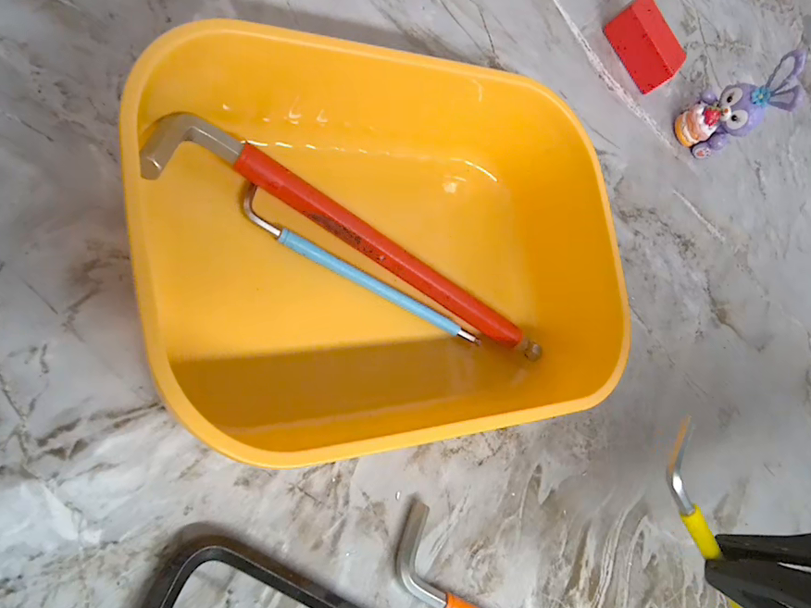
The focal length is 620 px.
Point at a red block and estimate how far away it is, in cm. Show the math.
Location: (644, 42)
Edge pixels: (624, 9), (668, 79)
Apparent size = sqrt((668 - 624)^2 + (79 - 9)^2) = 83 px
Physical size: about 5.7 cm
Depth = focal length * physical size / apparent size = 620 * 5.7 / 83 = 42.6 cm
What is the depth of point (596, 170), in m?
0.330
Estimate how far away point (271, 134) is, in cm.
30.2
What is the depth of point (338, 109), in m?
0.302
